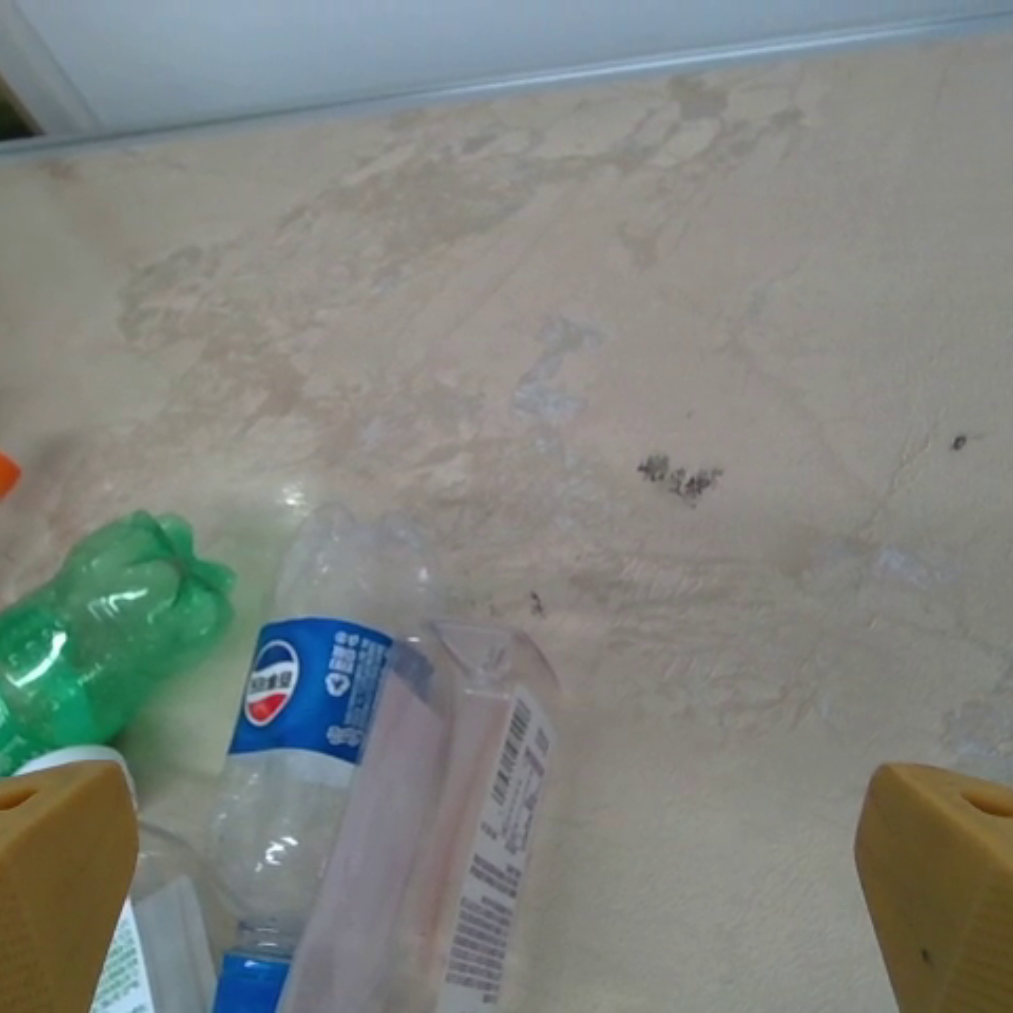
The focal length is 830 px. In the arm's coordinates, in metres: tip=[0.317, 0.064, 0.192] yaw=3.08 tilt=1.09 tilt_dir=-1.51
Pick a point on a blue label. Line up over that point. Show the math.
Blue label: at (304, 739)
Spot straight below the gripper: (651, 968)
Gap right in the picture ≈ -0.090 m
Gap up in the picture ≈ 0.057 m
Picture right, in the arm's axes = (cos(yaw), sin(yaw)) = (cos(3.08), sin(3.08)) = (-0.998, 0.062)
Picture up, in the arm's axes = (-sin(yaw), cos(yaw)) = (-0.062, -0.998)
Move = gap right × picture right + gap up × picture up = -0.090 × (-0.998, 0.062) + 0.057 × (-0.062, -0.998) = (0.086, -0.062) m
New position = tip + move = (0.317, 0.064) + (0.086, -0.062) = (0.403, 0.002) m
Distance to move = √(0.086² + (-0.062)²) = 0.106 m
Lined up to begin with (within 0.02 m)? 0.106 ≥ 0.02, so no
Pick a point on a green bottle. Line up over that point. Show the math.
Green bottle: at (51, 634)
Spot straight below the gripper: (651, 968)
Gap right in the picture ≈ -0.191 m
Gap up in the picture ≈ 0.100 m
Picture right, in the arm's axes = (cos(yaw), sin(yaw)) = (cos(3.08), sin(3.08)) = (-0.998, 0.062)
Picture up, in the arm's axes = (-sin(yaw), cos(yaw)) = (-0.062, -0.998)
Move = gap right × picture right + gap up × picture up = -0.191 × (-0.998, 0.062) + 0.100 × (-0.062, -0.998) = (0.184, -0.112) m
New position = tip + move = (0.317, 0.064) + (0.184, -0.112) = (0.501, -0.048) m
Distance to move = √(0.184² + (-0.112)²) = 0.215 m
Lined up to begin with (within 0.02 m)? 0.215 ≥ 0.02, so no
